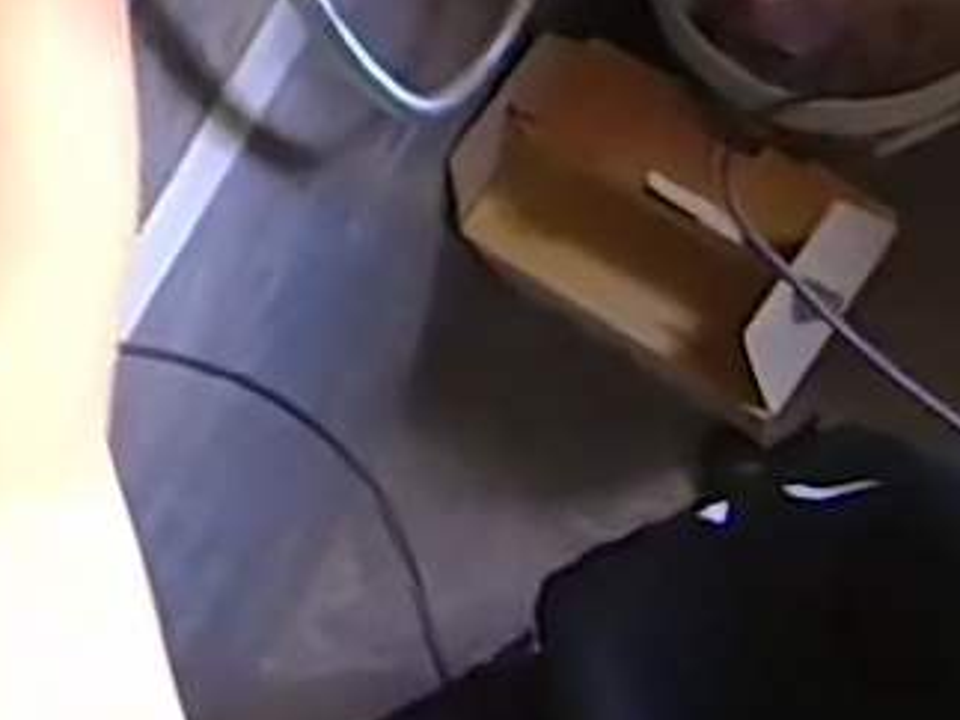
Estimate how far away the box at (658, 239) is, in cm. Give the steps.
Opposite edges: (476, 114), (828, 342)
Real size: about 32.7 cm
Apparent size = sqrt((828 - 476)^2 + (342 - 114)^2) = 419 px
Focal length: about 1670 px
Distance from the camera = focal length * real size / apparent size = 1670 * 32.7 / 419 = 130.3 cm
